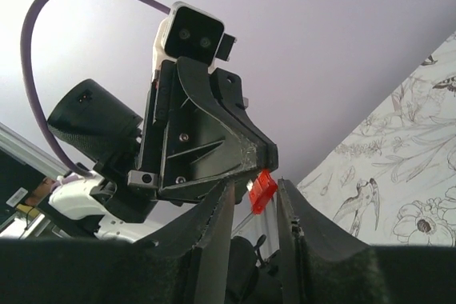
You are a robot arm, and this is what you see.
### The small red fuse: how wide? Reply in plain English.
A grasp on the small red fuse requires a jaw opening of about 1.7 cm.

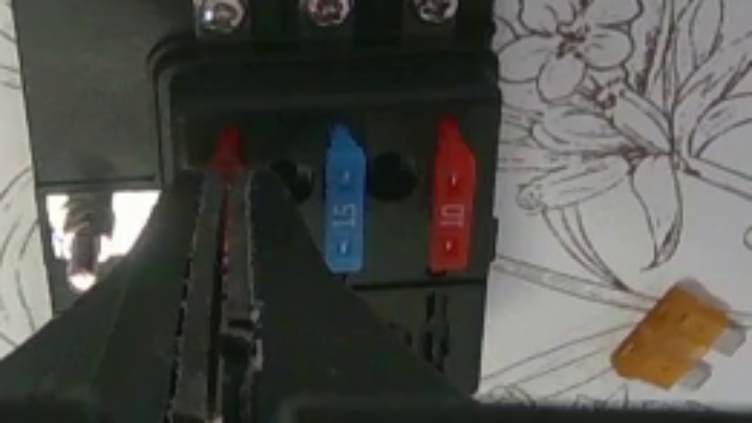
### The orange loose fuse located at (675, 343): how wide? Reply in plain English.
A grasp on the orange loose fuse located at (675, 343) requires a jaw opening of about 2.1 cm.

